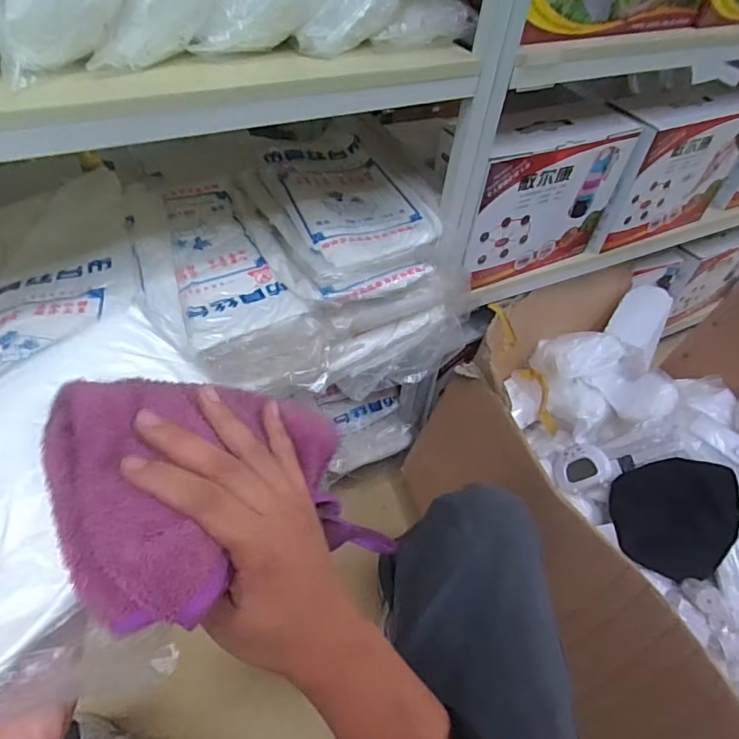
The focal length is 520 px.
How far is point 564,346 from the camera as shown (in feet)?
3.812

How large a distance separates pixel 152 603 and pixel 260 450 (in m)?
0.111

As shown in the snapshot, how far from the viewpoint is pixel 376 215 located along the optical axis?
0.816 meters

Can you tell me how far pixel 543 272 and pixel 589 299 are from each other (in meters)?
0.227

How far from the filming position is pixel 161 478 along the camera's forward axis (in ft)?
0.866

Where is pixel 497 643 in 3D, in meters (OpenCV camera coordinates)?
(0.113, 0.242, 0.457)

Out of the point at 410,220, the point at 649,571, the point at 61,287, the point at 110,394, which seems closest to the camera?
the point at 110,394

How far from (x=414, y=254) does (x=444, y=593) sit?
1.535 ft

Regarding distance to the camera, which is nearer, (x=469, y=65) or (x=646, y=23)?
(x=469, y=65)

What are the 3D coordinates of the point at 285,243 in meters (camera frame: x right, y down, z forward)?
(-0.127, -0.190, 0.783)

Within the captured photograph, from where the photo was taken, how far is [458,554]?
0.526 meters

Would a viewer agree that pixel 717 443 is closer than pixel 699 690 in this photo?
No

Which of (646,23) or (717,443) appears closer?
(646,23)

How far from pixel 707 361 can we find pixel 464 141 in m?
0.924

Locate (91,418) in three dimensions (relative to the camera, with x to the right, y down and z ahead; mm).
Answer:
(-143, 25, 267)

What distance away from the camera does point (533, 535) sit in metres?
0.561

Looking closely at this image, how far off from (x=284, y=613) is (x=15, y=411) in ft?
0.586

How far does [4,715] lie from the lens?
0.734 feet

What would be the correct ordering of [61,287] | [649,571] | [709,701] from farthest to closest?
[649,571], [61,287], [709,701]

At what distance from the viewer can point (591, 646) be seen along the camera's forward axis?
26.45 inches

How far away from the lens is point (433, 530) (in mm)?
579

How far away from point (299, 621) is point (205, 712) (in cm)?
78.0

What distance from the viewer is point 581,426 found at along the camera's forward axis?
3.519ft
